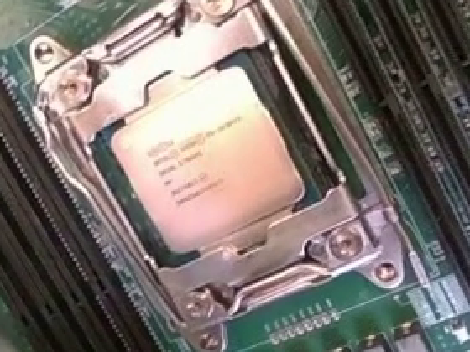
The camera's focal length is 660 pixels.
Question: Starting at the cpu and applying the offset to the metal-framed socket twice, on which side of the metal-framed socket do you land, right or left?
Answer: right

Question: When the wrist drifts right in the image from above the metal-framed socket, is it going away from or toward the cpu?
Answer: away from

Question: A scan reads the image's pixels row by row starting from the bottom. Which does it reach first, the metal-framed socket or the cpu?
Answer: the metal-framed socket

